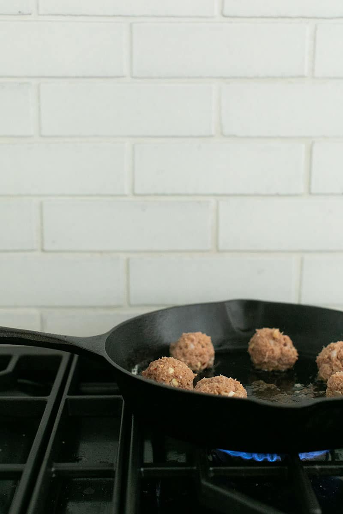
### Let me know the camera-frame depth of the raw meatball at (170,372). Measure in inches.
About 29 inches.

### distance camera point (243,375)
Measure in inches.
Estimated at 32 inches.

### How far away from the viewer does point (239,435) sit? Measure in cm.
Roughly 66 centimetres.

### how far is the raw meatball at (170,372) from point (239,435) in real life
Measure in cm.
About 11 centimetres apart.

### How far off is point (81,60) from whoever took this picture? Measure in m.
Roughly 0.87 metres.

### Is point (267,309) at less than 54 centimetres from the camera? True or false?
false

